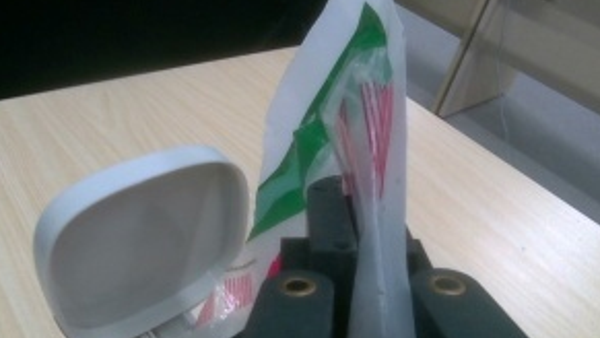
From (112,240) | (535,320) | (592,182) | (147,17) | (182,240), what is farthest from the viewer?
(592,182)

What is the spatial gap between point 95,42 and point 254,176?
0.532 metres

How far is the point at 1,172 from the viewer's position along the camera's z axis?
0.361m

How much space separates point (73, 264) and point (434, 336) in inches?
4.44

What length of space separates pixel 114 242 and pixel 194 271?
0.049 metres

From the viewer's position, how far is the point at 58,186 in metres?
0.361

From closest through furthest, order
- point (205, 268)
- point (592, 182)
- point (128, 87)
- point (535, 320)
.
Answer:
point (205, 268)
point (535, 320)
point (128, 87)
point (592, 182)

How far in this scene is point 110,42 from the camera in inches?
31.61

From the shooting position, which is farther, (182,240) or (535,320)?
(535,320)

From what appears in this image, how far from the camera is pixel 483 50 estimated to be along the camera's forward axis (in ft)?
5.451

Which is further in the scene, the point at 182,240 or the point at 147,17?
the point at 147,17

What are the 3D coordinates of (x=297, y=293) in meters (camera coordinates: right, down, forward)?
(0.000, 0.019, 0.069)

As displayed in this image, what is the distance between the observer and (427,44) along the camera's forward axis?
206.0cm

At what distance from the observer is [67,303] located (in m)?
0.142

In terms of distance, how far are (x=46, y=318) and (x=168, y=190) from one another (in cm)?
19.8

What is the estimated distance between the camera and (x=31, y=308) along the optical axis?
280mm

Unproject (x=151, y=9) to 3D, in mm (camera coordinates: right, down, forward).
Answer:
(-270, -291, 823)

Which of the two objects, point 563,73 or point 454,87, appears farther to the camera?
point 454,87

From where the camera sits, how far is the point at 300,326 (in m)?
0.061

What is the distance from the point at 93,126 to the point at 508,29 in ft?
4.970

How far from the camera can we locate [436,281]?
72 mm

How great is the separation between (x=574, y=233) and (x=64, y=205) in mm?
470

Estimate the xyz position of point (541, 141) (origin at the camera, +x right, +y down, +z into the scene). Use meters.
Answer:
(1.010, -0.116, 1.866)
